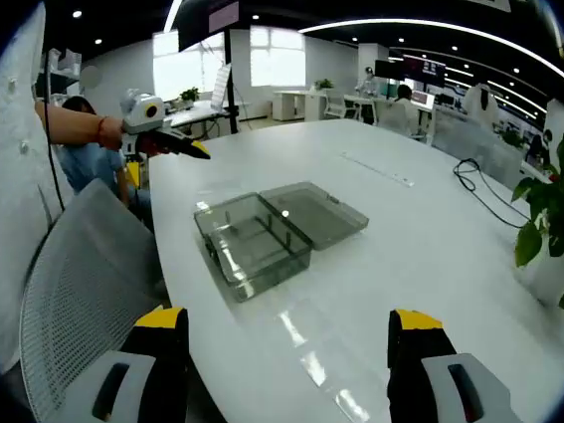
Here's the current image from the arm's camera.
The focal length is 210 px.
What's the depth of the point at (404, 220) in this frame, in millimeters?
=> 364 mm
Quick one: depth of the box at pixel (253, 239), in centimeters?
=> 33 cm
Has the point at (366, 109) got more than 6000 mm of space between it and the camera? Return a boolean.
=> false
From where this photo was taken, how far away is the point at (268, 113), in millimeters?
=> 4917 mm
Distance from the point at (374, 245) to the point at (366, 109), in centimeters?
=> 401 cm
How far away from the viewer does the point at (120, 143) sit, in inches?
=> 12 in
